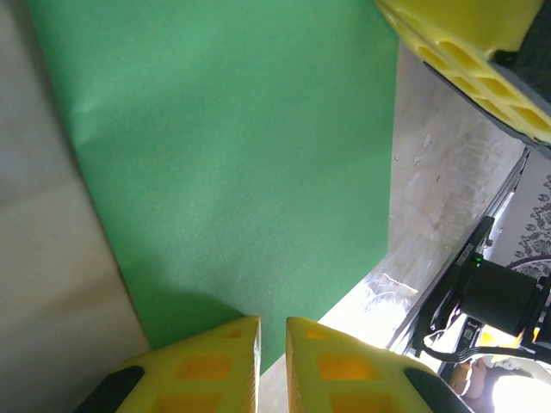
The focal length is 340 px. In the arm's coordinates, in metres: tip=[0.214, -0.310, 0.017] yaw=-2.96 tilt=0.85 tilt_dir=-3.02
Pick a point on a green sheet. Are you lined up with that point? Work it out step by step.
Green sheet: pixel (228, 124)
Where the gripper would land, going straight down: (256, 321)
Offset right in the picture ≈ -0.007 m
Offset up in the picture ≈ 0.058 m
Picture right, in the arm's axes = (cos(yaw), sin(yaw)) = (cos(-2.96), sin(-2.96)) = (-0.984, -0.181)
Picture up, in the arm's axes = (-sin(yaw), cos(yaw)) = (0.181, -0.984)
Move = offset right × picture right + offset up × picture up = -0.007 × (-0.984, -0.181) + 0.058 × (0.181, -0.984) = (0.017, -0.056) m
Goal = tip + move = (0.214, -0.310) + (0.017, -0.056) = (0.231, -0.366) m
Length of the move = √(0.017² + (-0.056)²) = 0.059 m
Lined up (within 0.02 m)? 0.059 ≥ 0.02, so no
